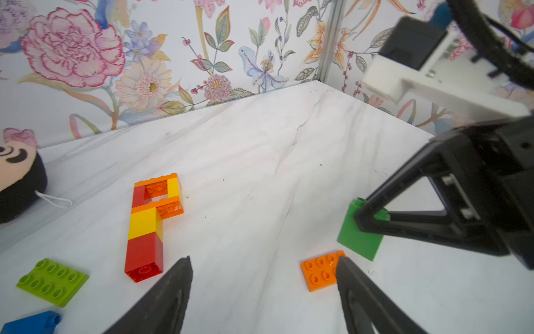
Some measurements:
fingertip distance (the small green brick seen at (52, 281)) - 28.7 cm.
